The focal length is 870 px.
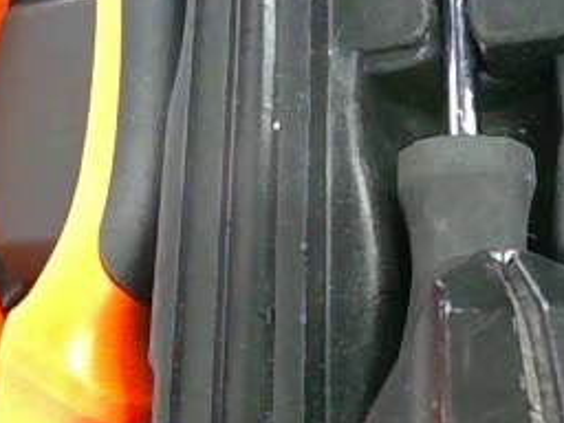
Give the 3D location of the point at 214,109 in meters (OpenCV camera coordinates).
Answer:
(-0.008, -0.013, 0.119)

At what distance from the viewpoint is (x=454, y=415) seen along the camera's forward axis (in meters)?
0.065

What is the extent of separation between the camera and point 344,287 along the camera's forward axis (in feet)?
0.356

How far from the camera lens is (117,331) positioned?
118mm

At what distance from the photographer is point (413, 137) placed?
12.1 cm

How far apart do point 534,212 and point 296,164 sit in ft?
0.103

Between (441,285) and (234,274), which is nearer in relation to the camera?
(441,285)

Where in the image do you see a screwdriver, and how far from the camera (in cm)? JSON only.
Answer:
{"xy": [452, 146], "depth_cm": 10.9}

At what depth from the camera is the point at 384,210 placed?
0.113 metres

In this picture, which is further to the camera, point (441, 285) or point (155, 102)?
point (155, 102)

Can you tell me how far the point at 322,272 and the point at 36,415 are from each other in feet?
0.134

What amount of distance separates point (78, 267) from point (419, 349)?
0.055 meters

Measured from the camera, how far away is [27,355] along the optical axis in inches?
4.63

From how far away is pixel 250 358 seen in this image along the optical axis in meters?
0.107

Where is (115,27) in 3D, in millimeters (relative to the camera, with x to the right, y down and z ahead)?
(-23, -26, 132)

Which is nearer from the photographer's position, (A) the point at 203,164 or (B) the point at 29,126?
(A) the point at 203,164

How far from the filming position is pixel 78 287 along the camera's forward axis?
120 millimetres

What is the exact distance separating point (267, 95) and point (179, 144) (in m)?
0.013
